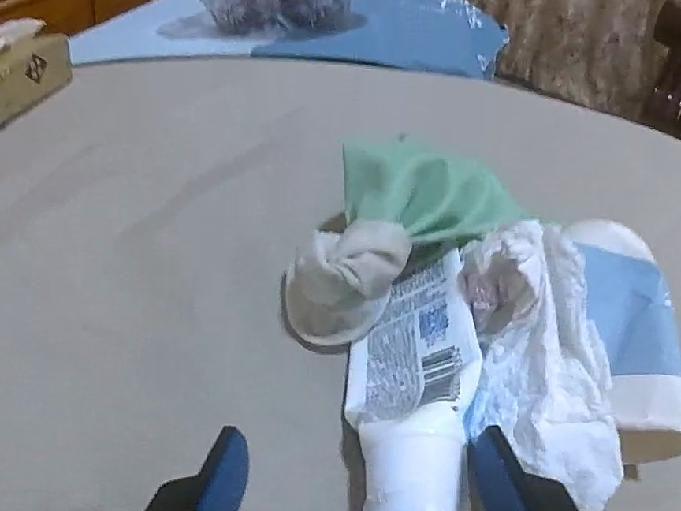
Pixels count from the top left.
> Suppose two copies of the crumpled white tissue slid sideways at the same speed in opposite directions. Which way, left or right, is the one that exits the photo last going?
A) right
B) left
B
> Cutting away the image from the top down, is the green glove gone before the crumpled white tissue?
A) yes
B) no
A
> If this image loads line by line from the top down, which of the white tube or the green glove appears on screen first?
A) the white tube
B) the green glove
B
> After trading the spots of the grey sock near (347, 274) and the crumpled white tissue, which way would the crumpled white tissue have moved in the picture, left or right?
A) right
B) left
B
